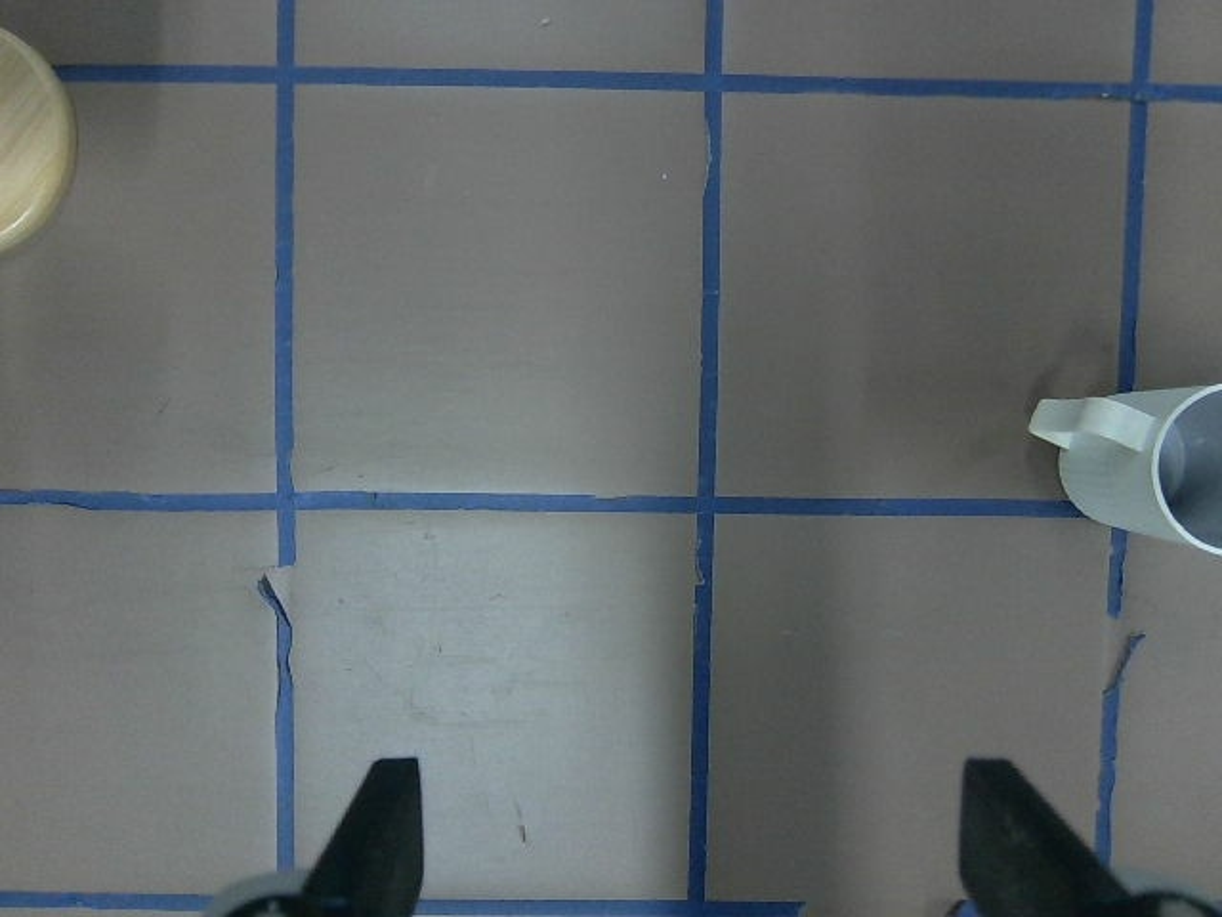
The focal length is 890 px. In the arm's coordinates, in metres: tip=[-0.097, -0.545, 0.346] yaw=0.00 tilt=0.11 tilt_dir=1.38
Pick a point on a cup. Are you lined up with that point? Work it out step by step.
Cup: pixel (1138, 449)
Where the gripper would land: (630, 561)
Offset right in the picture ≈ 0.241 m
Offset up in the picture ≈ 0.059 m
Picture right, in the arm's axes = (cos(yaw), sin(yaw)) = (cos(0.00), sin(0.00)) = (1.000, 0.000)
Picture up, in the arm's axes = (-sin(yaw), cos(yaw)) = (0.000, 1.000)
Move = offset right × picture right + offset up × picture up = 0.241 × (1.000, 0.000) + 0.059 × (0.000, 1.000) = (0.241, 0.059) m
New position = tip + move = (-0.097, -0.545) + (0.241, 0.059) = (0.144, -0.486) m
Length of the move = √(0.241² + 0.059²) = 0.248 m
Lined up (within 0.02 m)? 0.248 ≥ 0.02, so no
